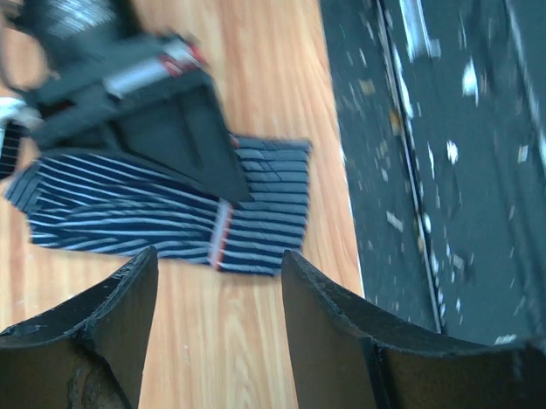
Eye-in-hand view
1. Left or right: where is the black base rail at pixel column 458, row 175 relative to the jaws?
That's right.
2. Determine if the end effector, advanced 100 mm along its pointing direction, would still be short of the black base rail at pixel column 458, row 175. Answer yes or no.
no
